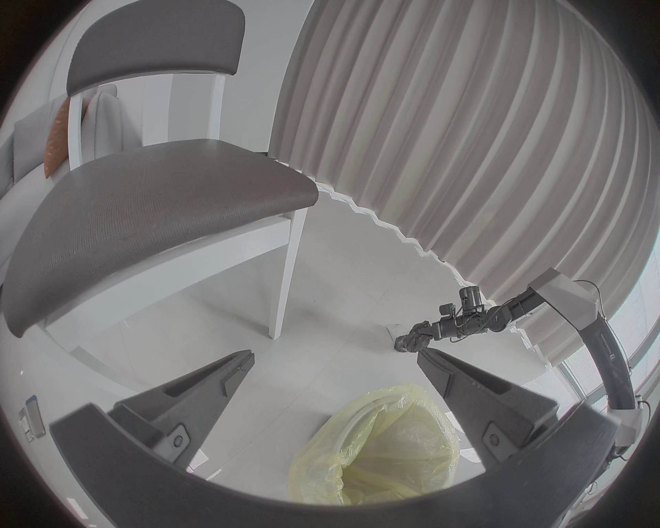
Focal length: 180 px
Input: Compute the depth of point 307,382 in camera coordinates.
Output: 43.2 centimeters.
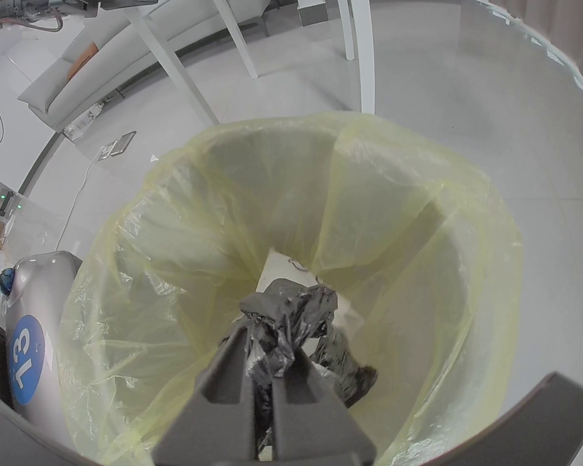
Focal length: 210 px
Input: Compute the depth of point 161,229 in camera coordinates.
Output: 14.9 centimeters.
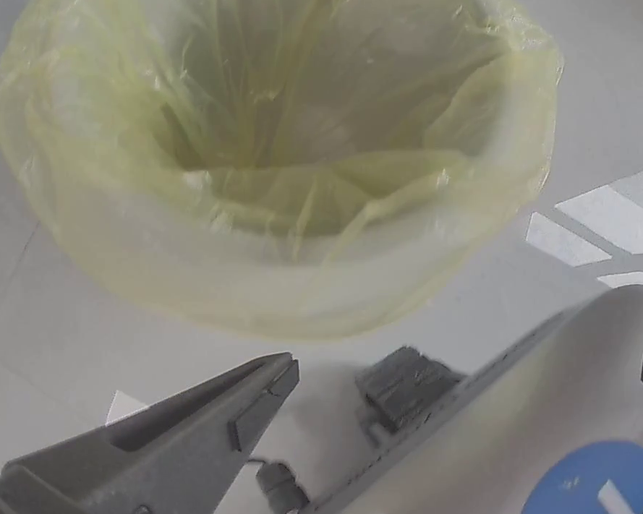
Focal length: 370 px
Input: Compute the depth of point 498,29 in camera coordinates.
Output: 16.4 centimeters.
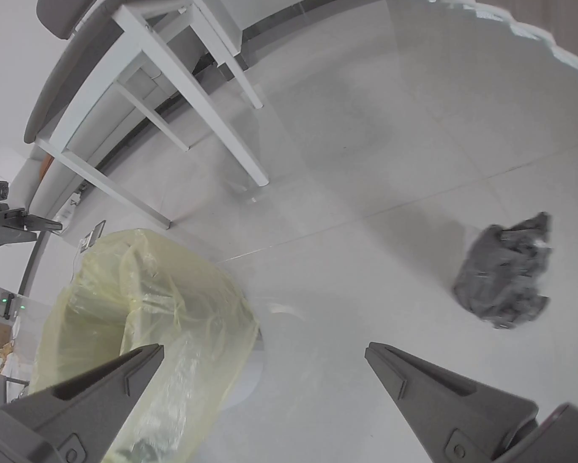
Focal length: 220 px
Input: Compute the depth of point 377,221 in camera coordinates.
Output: 34.9 centimeters.
